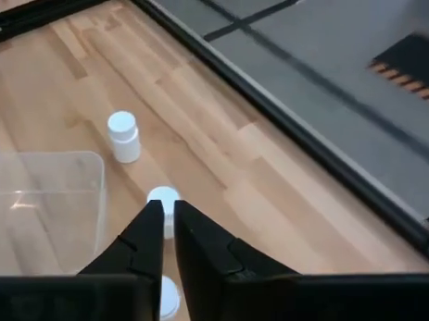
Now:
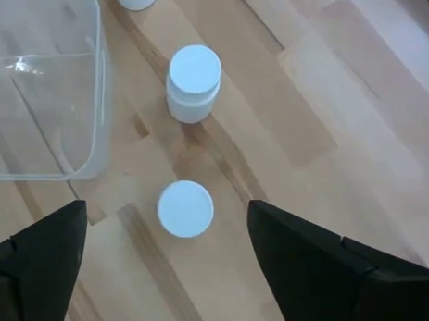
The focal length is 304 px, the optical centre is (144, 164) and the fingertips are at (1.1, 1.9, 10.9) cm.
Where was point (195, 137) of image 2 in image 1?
[168, 249]
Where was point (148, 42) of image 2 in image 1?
[134, 183]
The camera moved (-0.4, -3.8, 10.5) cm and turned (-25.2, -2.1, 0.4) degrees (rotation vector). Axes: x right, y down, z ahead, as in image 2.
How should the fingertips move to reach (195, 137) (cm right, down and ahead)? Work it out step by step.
In image 1: (168, 249)
Lens distortion: small, but there's too little parallax to triangulate reliably
Estimated depth ≈ 28.4 cm
Right of the camera = (x - centre x) · depth / focal length = (195 - 144) · 28.4 / 304 = 4.8 cm
Down from the camera = (y - centre y) · depth / focal length = (137 - 164) · 28.4 / 304 = -2.5 cm
From the fingertips = (right, down, depth) - fingertips = (4.8, -2.5, 28.4) - (1.1, 1.9, 10.9) = (3.7, -4.4, 17.5) cm
Between the fingers? no
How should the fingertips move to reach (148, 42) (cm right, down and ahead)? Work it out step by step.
In image 1: (134, 183)
Lens distortion: small
Corrected for the turn = (134, 183) rotated by (25.2, 2.1, -0.4) degrees = (145, 44)
Disparity in x = 145 - 148 = -3 px, too small to triangulate
Estimated depth ≈ 29.8 cm
Right of the camera ≈ 0.4 cm
Down from the camera ≈ -12.2 cm
From the fingertips = (right, down, depth) - fingertips = (0.4, -12.2, 29.8) - (1.1, 1.9, 10.9) = (-0.7, -14.1, 18.9) cm
Between the fingers? no
